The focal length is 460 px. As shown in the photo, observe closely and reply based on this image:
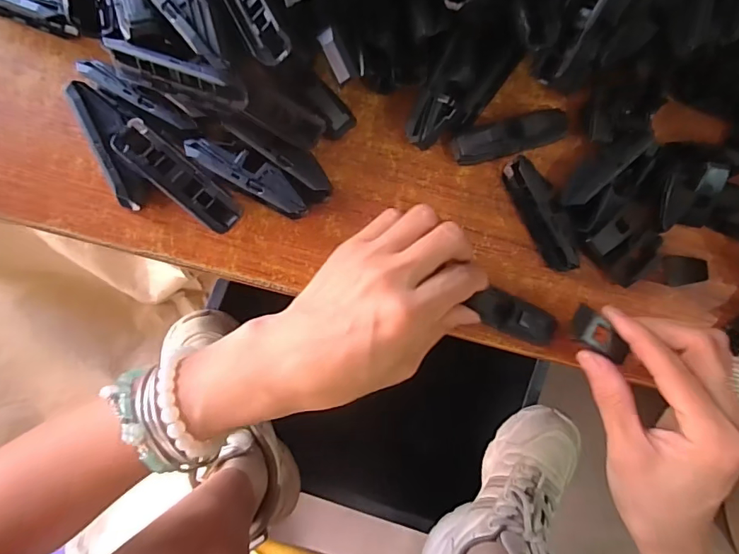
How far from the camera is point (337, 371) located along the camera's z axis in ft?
0.722

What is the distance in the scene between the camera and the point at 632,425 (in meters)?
0.230

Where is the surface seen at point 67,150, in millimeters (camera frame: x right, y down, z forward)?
(-170, -73, 271)

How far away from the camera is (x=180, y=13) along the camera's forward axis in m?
0.217

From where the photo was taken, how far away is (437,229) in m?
0.227

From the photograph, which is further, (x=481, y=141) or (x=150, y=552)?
(x=150, y=552)

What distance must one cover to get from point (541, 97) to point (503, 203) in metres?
0.074

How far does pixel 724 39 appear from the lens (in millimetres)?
253

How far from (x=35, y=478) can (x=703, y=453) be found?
0.318m

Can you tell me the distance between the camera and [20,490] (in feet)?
0.795

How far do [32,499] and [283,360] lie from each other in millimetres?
137

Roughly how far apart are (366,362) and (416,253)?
0.056 metres

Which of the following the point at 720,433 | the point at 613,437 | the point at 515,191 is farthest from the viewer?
the point at 515,191

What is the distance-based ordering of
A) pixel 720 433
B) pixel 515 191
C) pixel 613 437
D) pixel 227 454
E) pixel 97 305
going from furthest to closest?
1. pixel 97 305
2. pixel 227 454
3. pixel 515 191
4. pixel 613 437
5. pixel 720 433

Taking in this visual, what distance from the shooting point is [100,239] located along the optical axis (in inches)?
10.51

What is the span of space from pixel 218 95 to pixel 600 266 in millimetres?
243

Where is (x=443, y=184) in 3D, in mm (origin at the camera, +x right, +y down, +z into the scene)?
(47, -58, 274)

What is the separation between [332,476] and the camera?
680 mm

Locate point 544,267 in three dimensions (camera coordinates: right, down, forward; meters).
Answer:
(0.109, -0.007, 0.274)

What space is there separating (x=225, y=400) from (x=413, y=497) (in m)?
0.501

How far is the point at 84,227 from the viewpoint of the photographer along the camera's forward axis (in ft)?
0.880

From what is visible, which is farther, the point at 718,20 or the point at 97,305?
the point at 97,305

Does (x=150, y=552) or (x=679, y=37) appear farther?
(x=150, y=552)
